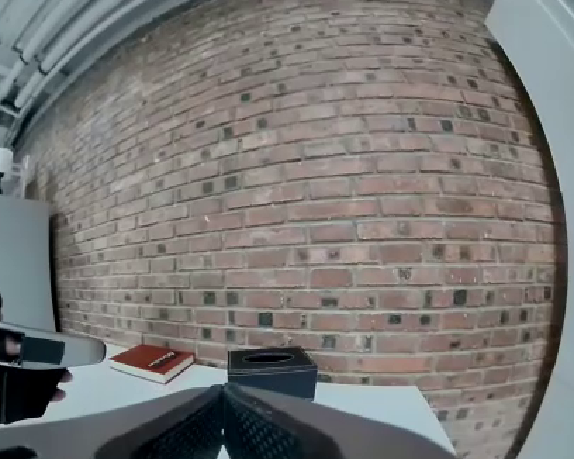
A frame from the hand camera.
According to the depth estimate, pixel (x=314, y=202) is 58.6 centimetres from the camera.
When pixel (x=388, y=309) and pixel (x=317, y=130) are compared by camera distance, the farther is pixel (x=317, y=130).
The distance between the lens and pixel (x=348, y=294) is 53.8 centimetres.
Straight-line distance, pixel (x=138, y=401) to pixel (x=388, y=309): 66.4 centimetres.
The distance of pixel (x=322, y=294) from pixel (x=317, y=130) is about 44.9 centimetres.
